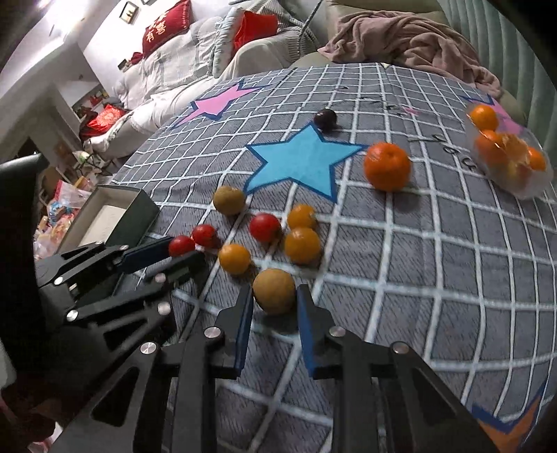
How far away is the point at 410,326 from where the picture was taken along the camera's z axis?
9.6cm

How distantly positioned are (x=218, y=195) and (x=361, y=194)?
0.114 meters

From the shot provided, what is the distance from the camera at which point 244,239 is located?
0.538 ft

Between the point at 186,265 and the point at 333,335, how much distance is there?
0.110 metres

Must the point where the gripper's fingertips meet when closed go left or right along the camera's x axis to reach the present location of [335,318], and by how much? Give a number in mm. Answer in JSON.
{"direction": "right", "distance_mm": 35}

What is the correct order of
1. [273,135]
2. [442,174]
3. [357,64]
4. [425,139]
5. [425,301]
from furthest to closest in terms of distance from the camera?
[357,64] → [273,135] → [425,139] → [442,174] → [425,301]

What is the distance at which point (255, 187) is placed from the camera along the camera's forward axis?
188 millimetres

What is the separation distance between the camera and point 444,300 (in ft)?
0.309

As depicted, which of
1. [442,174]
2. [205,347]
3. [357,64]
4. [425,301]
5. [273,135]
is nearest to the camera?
[205,347]

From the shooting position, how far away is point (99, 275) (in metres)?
0.119

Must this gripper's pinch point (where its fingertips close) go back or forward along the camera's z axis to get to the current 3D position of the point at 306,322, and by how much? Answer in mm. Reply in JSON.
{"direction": "back", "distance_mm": 40}

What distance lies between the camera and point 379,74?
0.935ft

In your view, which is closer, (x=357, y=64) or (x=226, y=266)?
(x=226, y=266)

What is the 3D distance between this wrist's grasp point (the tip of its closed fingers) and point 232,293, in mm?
31

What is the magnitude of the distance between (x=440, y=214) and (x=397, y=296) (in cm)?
7.4

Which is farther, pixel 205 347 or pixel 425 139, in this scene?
pixel 425 139

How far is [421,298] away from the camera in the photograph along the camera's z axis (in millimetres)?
102

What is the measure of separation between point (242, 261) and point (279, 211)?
5.2 centimetres

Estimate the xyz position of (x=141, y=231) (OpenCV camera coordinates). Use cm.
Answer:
(-14.7, -0.7, 20.8)

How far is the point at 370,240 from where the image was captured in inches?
5.21

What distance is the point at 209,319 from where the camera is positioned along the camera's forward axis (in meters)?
0.136

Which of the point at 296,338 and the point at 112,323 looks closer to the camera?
the point at 112,323

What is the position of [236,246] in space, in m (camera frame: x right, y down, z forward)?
(-0.024, 0.005, 0.142)

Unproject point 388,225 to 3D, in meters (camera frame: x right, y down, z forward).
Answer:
(0.080, -0.009, 0.134)

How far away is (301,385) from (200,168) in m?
0.243

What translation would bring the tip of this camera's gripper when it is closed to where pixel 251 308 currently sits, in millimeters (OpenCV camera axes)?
(-12, 0, -22)

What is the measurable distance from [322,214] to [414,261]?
2.94 inches
